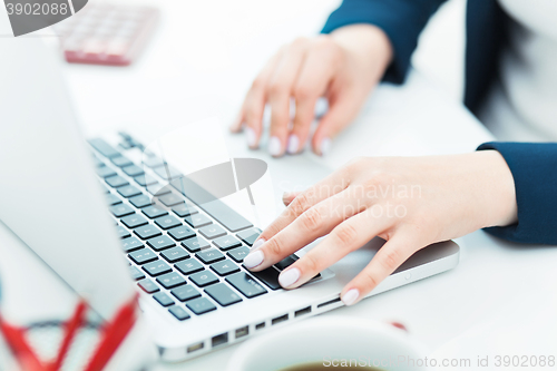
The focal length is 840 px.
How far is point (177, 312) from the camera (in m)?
0.526
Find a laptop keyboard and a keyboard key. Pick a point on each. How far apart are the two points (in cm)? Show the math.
Laptop keyboard: at (178, 235), depth ~ 60.1 cm
Keyboard key: at (245, 284), depth ~ 55.4 cm
Difference in the image plane ~ 5.8 cm
Depth difference = 60.1 - 55.4 = 4.7 cm
Distance = sqrt(difference in the image plane**2 + depth difference**2) = sqrt(5.8**2 + 4.7**2) = 7.5 cm
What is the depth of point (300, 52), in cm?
81.6
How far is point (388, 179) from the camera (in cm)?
61.6
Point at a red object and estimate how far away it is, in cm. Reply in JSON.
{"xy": [106, 33], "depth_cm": 94.1}
